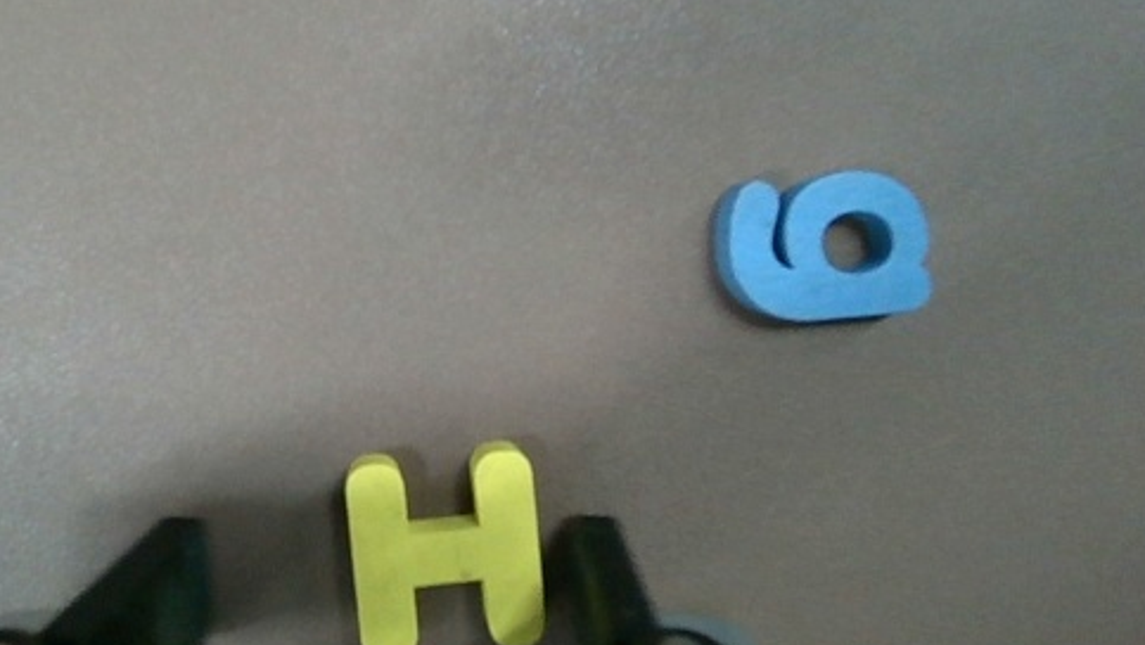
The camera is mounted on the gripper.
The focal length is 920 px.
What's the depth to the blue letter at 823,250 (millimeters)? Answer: 150
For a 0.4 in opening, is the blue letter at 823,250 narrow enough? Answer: No
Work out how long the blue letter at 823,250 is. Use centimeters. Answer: 3.4
